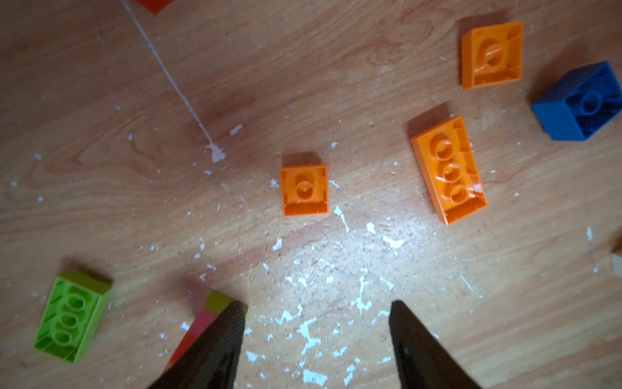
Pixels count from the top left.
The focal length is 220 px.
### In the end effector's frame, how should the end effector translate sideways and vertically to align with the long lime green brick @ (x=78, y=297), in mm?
To line the gripper up with the long lime green brick @ (x=78, y=297) in its own frame, it should move 169 mm left and 48 mm down.

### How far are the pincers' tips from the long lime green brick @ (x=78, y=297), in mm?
It's 181 mm.

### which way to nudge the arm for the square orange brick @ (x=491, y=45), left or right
Going by the photo, right.

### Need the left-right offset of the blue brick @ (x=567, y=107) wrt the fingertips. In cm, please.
15.8 cm right to line up with the blue brick @ (x=567, y=107).

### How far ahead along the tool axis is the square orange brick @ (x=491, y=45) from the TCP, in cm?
I'd say 9.3 cm.

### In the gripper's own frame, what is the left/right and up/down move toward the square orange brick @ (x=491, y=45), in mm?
In the gripper frame, pointing the fingers straight at the square orange brick @ (x=491, y=45) calls for a shift of 108 mm right and 101 mm up.

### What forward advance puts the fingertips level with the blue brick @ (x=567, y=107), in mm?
Something like 80 mm.

